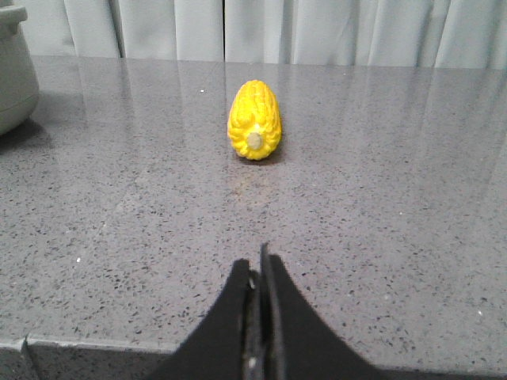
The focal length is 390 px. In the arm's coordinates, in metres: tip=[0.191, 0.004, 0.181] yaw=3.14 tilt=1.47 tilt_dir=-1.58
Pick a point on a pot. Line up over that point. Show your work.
Pot: at (13, 70)
Spot straight below the gripper: below the image
Error right in the image ≈ -0.222 m
Error up in the image ≈ 0.282 m
Image right, in the arm's axes = (cos(yaw), sin(yaw)) = (cos(3.14), sin(3.14)) = (-1.000, 0.002)
Image up, in the arm's axes = (-sin(yaw), cos(yaw)) = (-0.002, -1.000)
Move = error right × image right + error up × image up = -0.222 × (-1.000, 0.002) + 0.282 × (-0.002, -1.000) = (0.221, -0.282) m
Goal = tip + move = (0.191, 0.004) + (0.221, -0.282) = (0.412, -0.278) m
Distance to move = √(0.221² + (-0.282)²) = 0.358 m
Lined up before moving (within 0.02 m)? 0.358 ≥ 0.02, so no
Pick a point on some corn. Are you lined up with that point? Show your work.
Corn: at (254, 120)
Spot straight below the gripper: below the image
Error right in the image ≈ -0.001 m
Error up in the image ≈ 0.235 m
Image right, in the arm's axes = (cos(yaw), sin(yaw)) = (cos(3.14), sin(3.14)) = (-1.000, 0.002)
Image up, in the arm's axes = (-sin(yaw), cos(yaw)) = (-0.002, -1.000)
Move = error right × image right + error up × image up = -0.001 × (-1.000, 0.002) + 0.235 × (-0.002, -1.000) = (0.001, -0.235) m
Goal = tip + move = (0.191, 0.004) + (0.001, -0.235) = (0.192, -0.231) m
Distance to move = √(0.001² + (-0.235)²) = 0.235 m
Lined up (within 0.02 m)? 0.235 ≥ 0.02, so no
